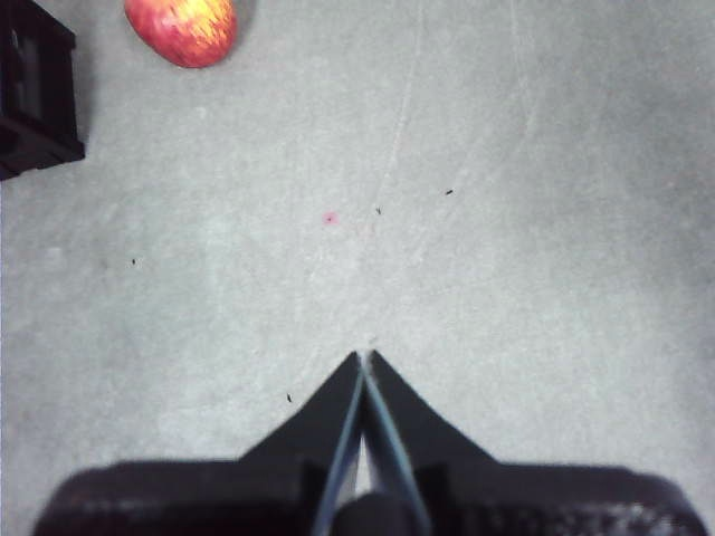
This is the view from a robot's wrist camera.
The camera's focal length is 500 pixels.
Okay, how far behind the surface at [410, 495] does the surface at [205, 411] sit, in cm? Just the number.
28.9

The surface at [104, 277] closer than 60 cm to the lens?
Yes.

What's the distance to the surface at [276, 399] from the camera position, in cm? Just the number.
35.7

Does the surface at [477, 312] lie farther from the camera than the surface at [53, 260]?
No.

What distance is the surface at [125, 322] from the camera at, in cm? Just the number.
38.5

